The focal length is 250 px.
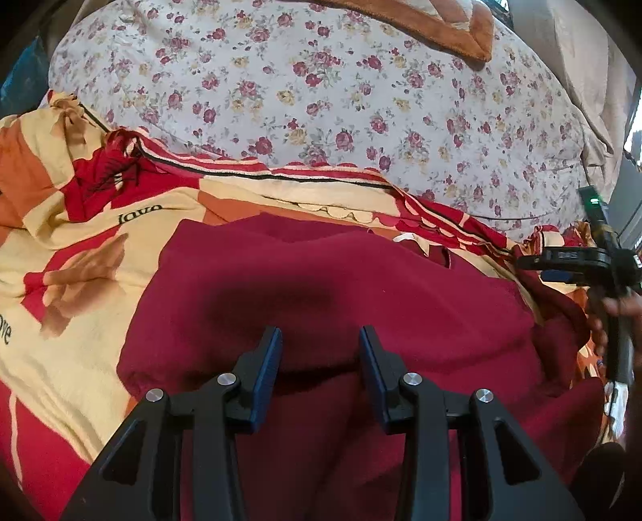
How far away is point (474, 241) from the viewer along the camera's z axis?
354 mm

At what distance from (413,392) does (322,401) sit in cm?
6.8

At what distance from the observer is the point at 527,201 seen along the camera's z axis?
15.18 inches

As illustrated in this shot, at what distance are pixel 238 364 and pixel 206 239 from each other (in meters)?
0.117

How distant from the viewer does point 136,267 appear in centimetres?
15.2

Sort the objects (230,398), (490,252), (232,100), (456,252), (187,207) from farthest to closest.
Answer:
(490,252)
(456,252)
(232,100)
(187,207)
(230,398)

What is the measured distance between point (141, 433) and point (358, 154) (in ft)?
1.174

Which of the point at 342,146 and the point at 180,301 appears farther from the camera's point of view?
the point at 342,146

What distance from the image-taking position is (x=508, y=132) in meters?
0.341

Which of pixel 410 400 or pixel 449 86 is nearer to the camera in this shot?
pixel 410 400

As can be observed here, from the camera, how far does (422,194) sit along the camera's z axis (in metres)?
0.348

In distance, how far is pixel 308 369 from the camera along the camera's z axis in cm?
12.5

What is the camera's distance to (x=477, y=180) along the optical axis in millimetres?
353

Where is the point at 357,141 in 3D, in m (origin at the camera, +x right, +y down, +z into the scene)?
(0.050, -0.178, 0.309)

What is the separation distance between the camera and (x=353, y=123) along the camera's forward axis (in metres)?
0.300

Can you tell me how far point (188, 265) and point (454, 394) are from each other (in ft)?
0.521

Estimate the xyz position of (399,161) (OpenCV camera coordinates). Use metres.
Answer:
(0.115, -0.158, 0.326)

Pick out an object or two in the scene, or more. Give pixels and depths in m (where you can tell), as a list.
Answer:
- white floral sheet (321, 100): 0.282 m
- blanket (80, 301)
- orange-brown cloth (441, 28)
- dark red garment (321, 280)
